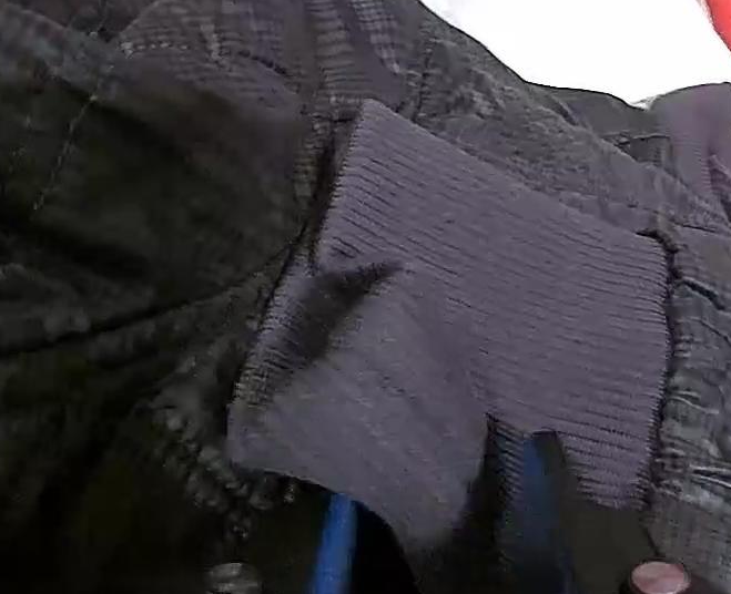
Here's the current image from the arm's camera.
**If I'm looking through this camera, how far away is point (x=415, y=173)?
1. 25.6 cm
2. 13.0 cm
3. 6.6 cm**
2. 13.0 cm

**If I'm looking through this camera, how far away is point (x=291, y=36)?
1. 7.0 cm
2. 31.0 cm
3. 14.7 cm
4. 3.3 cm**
3. 14.7 cm

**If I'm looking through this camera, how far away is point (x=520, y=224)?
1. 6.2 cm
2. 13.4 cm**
2. 13.4 cm

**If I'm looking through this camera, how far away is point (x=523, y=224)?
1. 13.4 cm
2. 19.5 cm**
1. 13.4 cm

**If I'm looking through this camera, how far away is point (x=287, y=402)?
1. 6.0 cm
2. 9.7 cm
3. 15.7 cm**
2. 9.7 cm

